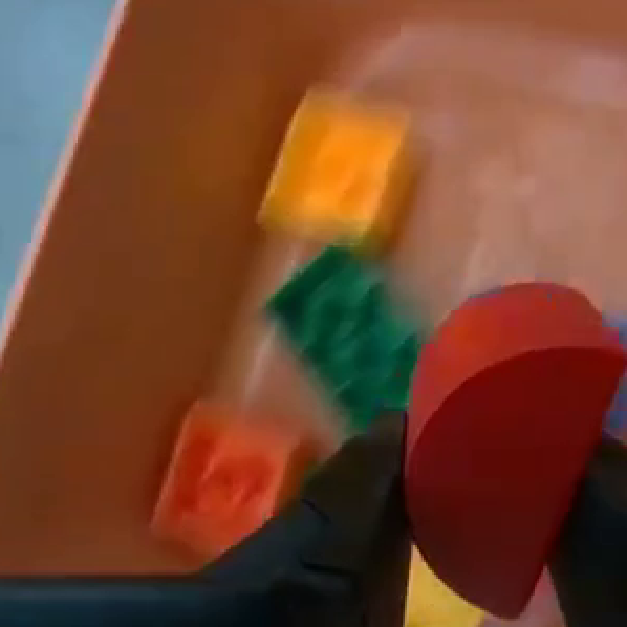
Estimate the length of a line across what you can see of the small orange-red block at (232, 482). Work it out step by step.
True span: about 3.8 cm
Opposite edges: (206, 557), (253, 422)
Span in the image = sqrt((253 - 206)^2 + (557 - 422)^2) = 143 px
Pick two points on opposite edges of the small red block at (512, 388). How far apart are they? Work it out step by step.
True span: about 3.9 cm
Opposite edges: (434, 569), (558, 286)
Span in the image = sqrt((558 - 434)^2 + (569 - 286)^2) = 309 px
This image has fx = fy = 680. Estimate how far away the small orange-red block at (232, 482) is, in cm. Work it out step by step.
Depth = focal length * true span / span in the image = 680 * 3.8 / 143 = 18.1 cm
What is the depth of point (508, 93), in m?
0.20
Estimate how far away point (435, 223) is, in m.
0.20
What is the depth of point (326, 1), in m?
0.19
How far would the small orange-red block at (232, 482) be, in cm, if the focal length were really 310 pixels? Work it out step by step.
Depth = focal length * true span / span in the image = 310 * 3.8 / 143 = 8.2 cm
